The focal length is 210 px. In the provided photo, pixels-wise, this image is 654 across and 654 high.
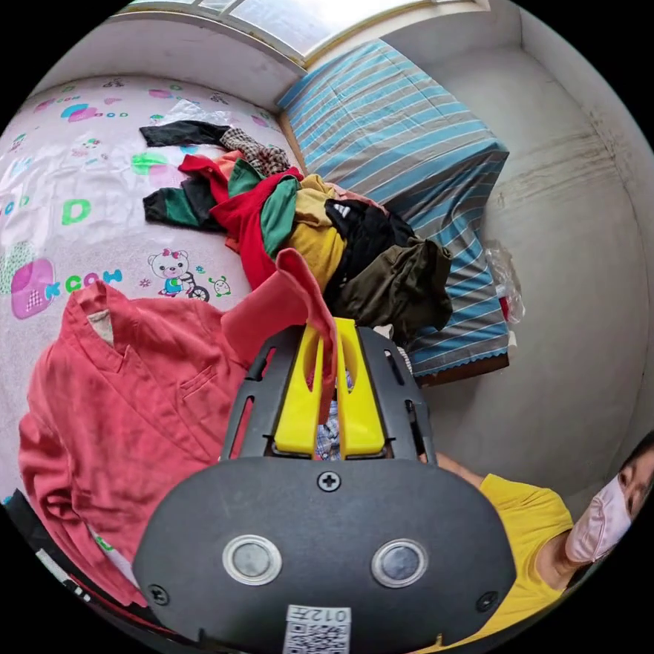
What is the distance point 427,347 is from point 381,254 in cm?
72.7

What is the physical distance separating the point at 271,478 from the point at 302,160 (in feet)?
5.327

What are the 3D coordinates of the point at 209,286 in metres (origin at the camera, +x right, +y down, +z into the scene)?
(-0.347, -0.120, 0.551)

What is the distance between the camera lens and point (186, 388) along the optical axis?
0.400 m

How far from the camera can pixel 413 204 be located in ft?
3.195

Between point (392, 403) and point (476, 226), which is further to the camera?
point (476, 226)

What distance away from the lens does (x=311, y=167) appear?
110.9 centimetres

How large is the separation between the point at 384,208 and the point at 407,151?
0.355m

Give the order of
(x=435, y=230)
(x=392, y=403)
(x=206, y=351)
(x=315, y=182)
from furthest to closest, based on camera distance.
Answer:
1. (x=435, y=230)
2. (x=315, y=182)
3. (x=206, y=351)
4. (x=392, y=403)

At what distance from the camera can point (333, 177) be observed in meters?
1.055

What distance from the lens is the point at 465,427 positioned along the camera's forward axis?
5.632ft

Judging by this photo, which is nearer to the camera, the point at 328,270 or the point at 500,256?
the point at 328,270

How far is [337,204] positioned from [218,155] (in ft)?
1.969

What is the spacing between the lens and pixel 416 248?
0.871 m

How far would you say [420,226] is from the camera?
100.7cm

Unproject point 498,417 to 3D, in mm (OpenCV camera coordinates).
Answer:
(1653, 874, 1487)

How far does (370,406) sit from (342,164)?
1351 mm

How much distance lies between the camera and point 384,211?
987mm

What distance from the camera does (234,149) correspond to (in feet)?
2.219

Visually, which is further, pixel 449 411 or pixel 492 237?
pixel 449 411

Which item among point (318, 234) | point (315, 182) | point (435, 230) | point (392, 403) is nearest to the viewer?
point (392, 403)

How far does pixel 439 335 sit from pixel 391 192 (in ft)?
2.923

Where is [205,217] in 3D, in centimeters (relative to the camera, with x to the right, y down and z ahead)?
(-40.0, -36.1, 55.8)
